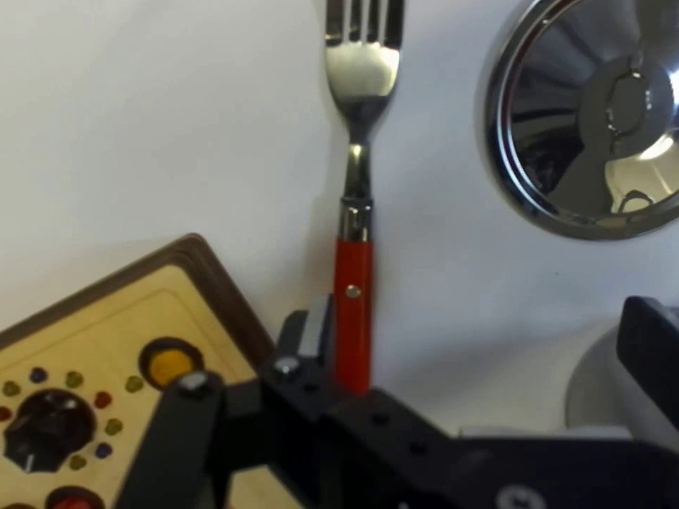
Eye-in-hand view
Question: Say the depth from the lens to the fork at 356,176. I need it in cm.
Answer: 19.2 centimetres

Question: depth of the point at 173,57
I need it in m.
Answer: 0.186 metres

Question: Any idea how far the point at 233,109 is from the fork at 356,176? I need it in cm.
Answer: 5.0 centimetres

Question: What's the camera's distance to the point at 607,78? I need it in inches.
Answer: 6.9 inches

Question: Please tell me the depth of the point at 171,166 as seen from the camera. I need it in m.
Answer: 0.199 metres

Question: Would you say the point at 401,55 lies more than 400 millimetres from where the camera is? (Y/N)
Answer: N

